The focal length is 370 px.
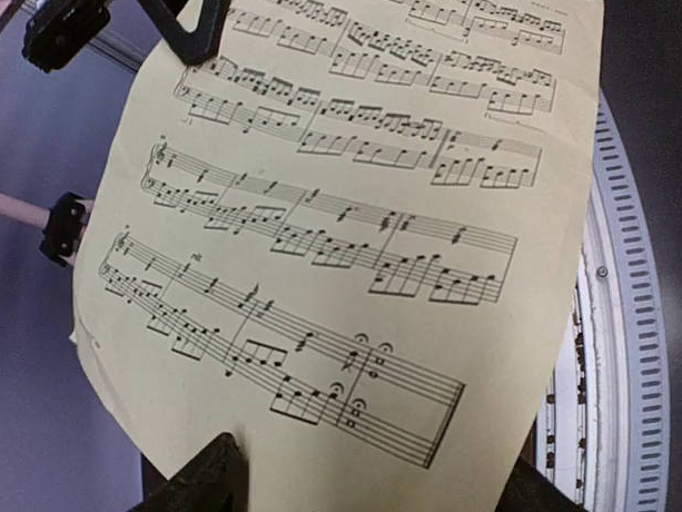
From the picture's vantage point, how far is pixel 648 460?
0.21 metres

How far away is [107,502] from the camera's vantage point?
0.55m

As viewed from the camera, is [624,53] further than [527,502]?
Yes

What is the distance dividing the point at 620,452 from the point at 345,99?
350 mm

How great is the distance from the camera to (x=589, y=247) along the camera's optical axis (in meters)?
0.30

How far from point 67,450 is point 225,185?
72.2 cm

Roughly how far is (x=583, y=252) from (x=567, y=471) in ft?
0.68

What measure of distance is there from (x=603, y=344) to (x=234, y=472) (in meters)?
0.32

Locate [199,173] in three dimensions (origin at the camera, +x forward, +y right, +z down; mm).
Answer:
(152, -61, -36)

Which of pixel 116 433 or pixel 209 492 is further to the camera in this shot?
pixel 116 433

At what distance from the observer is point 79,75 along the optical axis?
655 millimetres

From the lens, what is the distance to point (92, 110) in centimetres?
68.5

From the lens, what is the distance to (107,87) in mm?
717

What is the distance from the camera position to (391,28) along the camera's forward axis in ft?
0.54

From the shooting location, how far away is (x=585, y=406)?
0.27 m

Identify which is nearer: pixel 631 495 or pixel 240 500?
pixel 240 500

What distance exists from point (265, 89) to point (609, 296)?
0.32 metres

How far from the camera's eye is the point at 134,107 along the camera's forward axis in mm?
151

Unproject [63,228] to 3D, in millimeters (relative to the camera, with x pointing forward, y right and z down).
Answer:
(277, -252, -26)

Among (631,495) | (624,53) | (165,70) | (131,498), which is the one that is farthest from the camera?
(131,498)

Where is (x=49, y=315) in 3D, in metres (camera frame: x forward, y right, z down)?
(0.559, -0.555, 0.110)

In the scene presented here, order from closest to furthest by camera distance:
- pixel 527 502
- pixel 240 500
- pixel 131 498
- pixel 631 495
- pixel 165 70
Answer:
pixel 527 502 < pixel 240 500 < pixel 165 70 < pixel 631 495 < pixel 131 498
